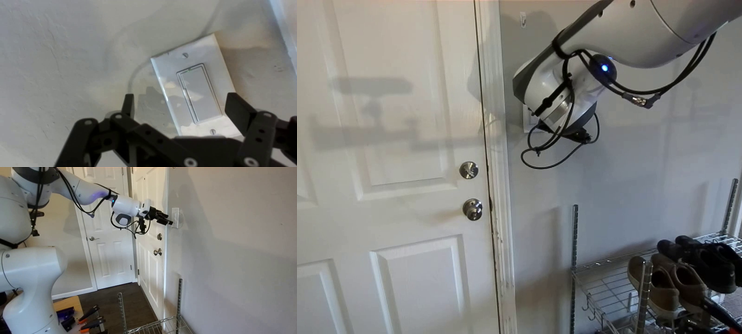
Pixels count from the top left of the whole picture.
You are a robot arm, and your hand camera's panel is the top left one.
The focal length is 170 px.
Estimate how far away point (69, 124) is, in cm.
24.0
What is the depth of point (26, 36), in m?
0.24
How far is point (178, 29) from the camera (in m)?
0.20
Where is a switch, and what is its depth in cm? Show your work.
Location: (200, 92)
Edge pixels: (189, 67), (208, 119)
Size in the image = sqrt((208 - 189)^2 + (119 - 67)^2) = 55 px
Physical size: about 6.4 cm
Distance from the camera = focal length * physical size / size in the image = 170 * 6.4 / 55 = 19.8 cm
